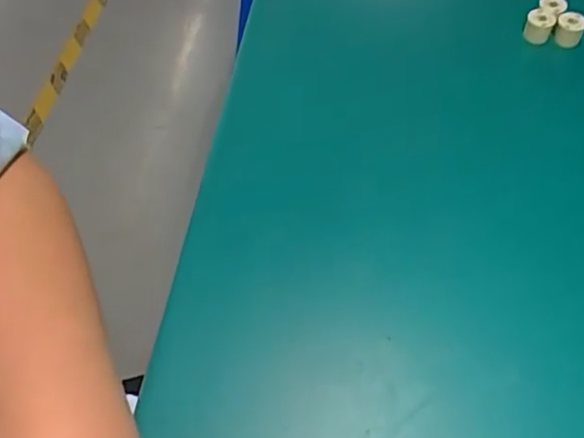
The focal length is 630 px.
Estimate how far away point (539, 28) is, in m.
0.48
